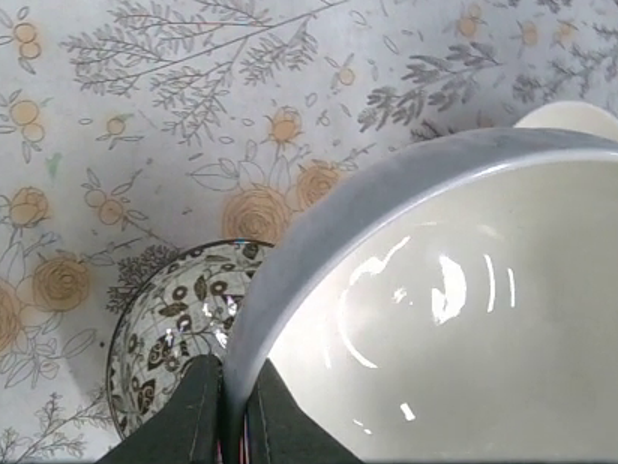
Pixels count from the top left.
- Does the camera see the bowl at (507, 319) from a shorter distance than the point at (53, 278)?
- Yes
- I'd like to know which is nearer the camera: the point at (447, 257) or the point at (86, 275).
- The point at (447, 257)
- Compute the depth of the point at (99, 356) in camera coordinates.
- About 0.309 metres
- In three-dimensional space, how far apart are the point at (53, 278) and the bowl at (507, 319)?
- About 0.214 metres
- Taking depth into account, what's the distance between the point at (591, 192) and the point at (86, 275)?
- About 0.235 metres
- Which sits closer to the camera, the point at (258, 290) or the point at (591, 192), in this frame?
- The point at (258, 290)
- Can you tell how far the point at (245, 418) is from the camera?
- About 0.109 metres
